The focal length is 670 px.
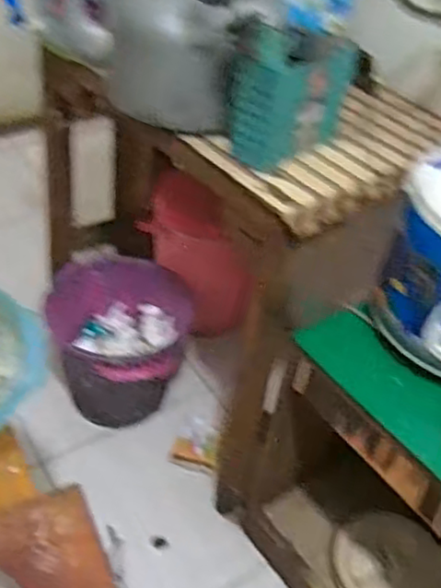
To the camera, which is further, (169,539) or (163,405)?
(163,405)

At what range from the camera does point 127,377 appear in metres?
1.344

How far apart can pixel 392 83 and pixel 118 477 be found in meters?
0.918

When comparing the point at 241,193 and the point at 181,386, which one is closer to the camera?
the point at 241,193

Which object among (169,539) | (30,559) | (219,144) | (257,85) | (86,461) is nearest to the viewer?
(30,559)

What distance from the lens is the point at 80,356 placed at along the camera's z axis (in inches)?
51.80

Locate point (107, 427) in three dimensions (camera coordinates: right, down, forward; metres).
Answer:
(-0.241, 0.282, 1.440)

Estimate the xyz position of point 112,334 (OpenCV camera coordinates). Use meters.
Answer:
(-0.234, 0.087, 1.466)

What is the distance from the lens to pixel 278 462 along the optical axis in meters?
1.260

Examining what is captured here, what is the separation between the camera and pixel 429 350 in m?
0.856

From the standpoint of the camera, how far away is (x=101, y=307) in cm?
146.4

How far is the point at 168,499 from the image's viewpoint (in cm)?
134.5

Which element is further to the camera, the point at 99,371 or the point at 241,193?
the point at 99,371

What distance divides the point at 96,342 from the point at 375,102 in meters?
0.786

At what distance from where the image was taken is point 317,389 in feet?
3.096

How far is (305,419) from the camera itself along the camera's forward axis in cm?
124.1

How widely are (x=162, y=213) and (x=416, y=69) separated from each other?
66.6 centimetres

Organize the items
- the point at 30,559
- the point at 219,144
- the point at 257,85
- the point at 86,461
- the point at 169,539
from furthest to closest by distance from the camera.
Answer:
the point at 86,461 → the point at 169,539 → the point at 219,144 → the point at 257,85 → the point at 30,559

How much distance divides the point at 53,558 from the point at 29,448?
71.4 centimetres

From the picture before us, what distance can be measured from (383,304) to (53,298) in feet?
2.564

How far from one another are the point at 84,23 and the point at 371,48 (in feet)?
1.613

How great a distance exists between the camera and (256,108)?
0.884m

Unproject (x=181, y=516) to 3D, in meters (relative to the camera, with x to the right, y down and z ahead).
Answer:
(-0.075, 0.428, 1.314)
